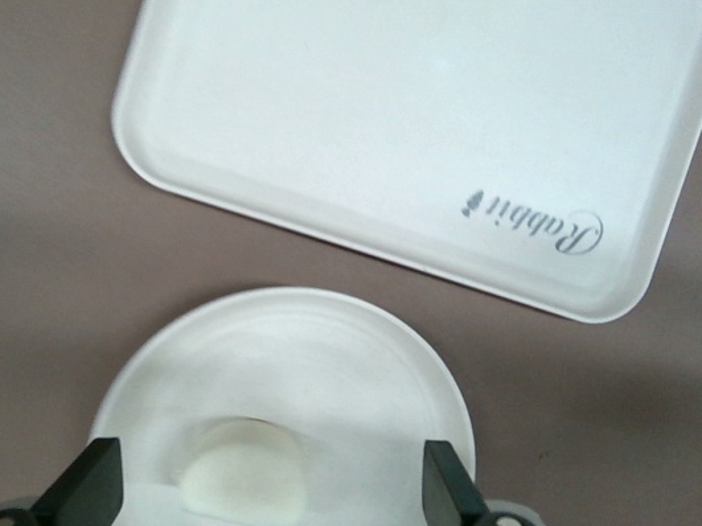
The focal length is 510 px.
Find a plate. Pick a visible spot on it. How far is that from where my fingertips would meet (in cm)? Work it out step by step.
Where the fingertips would meet: at (272, 470), depth: about 16.4 cm
Plate: at (319, 364), depth: about 27.2 cm
Forward = object depth - fingertip depth = 27.2 - 16.4 = 10.8 cm
Right of the fingertips: about 1.8 cm
Down from the fingertips: about -1.6 cm
Total distance = sqrt(forward^2 + right^2 + down^2) = sqrt(10.8^2 + 1.8^2 + (-1.6)^2) = 11.1 cm
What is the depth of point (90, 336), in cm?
26.3
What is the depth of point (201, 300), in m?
0.269
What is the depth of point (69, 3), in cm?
24.9
